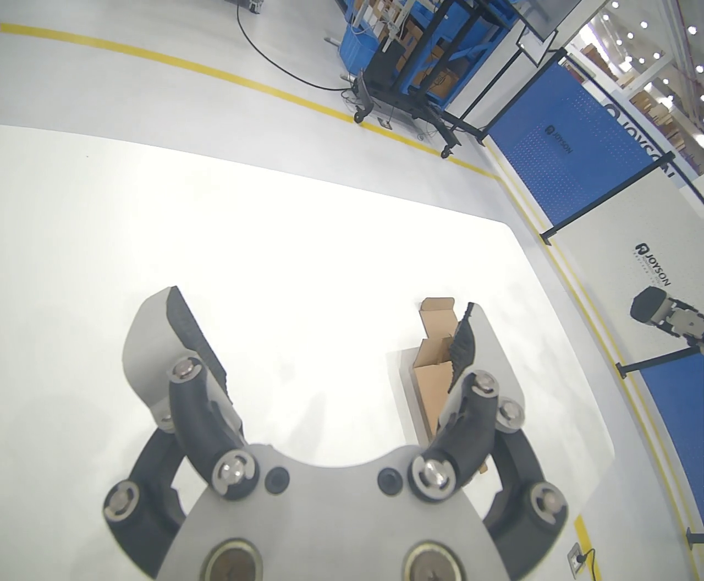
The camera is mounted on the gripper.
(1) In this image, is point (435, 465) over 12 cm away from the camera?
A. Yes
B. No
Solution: B
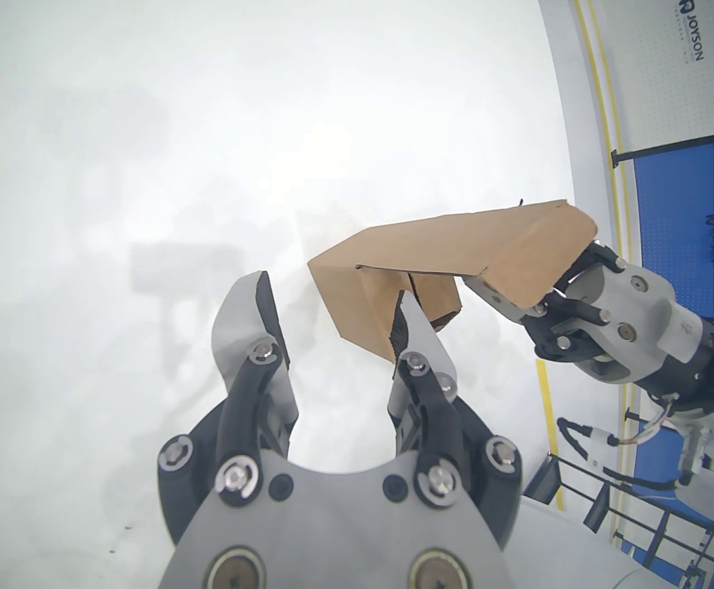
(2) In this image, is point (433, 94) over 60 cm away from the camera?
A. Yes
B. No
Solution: B
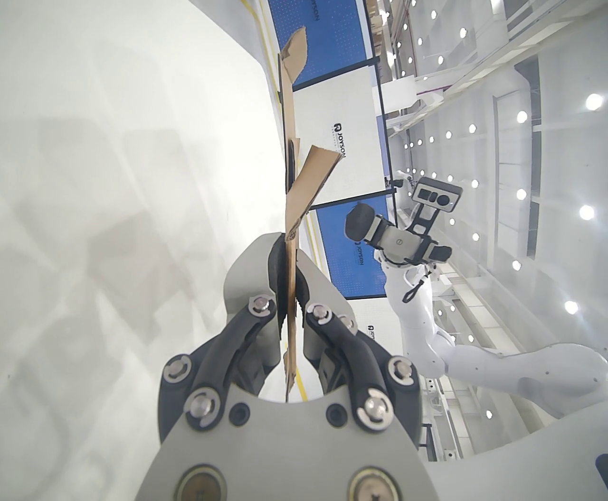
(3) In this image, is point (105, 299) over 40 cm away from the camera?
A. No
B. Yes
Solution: A
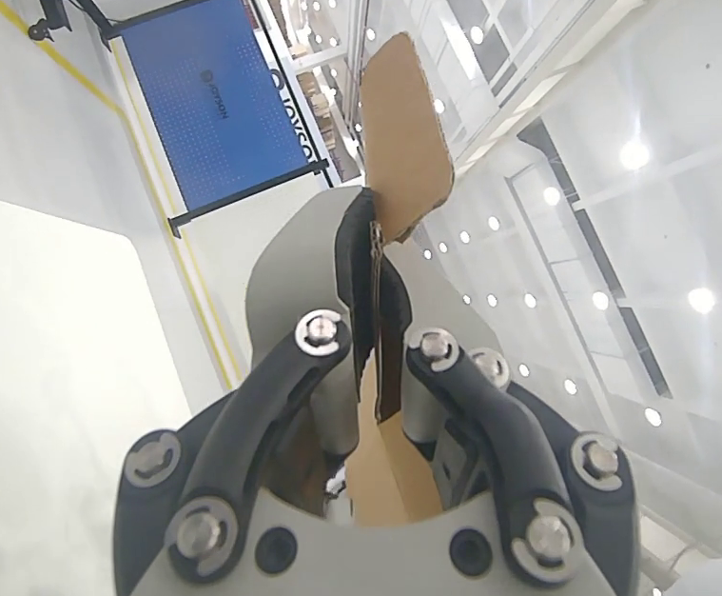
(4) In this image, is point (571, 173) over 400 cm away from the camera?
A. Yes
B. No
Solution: A
